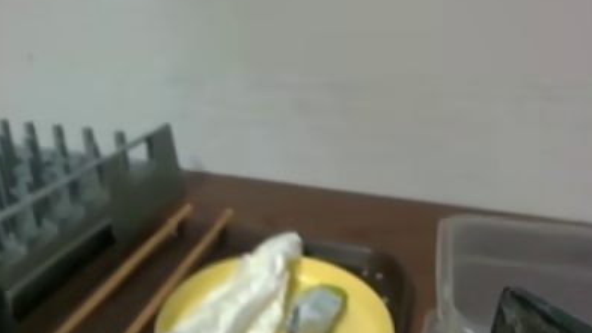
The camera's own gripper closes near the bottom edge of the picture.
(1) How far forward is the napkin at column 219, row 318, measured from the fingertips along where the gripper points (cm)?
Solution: 21.9
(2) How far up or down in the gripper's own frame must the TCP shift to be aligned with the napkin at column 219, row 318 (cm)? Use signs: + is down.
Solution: 20.5
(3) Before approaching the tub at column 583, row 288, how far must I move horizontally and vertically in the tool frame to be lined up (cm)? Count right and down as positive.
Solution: (24.2, 16.5)
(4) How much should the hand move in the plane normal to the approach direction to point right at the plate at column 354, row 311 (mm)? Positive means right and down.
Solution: (89, 220)
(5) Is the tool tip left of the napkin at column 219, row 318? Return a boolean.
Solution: false
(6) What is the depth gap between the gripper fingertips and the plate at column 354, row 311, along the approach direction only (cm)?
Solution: 24.4
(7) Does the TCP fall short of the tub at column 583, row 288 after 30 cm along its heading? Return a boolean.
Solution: false
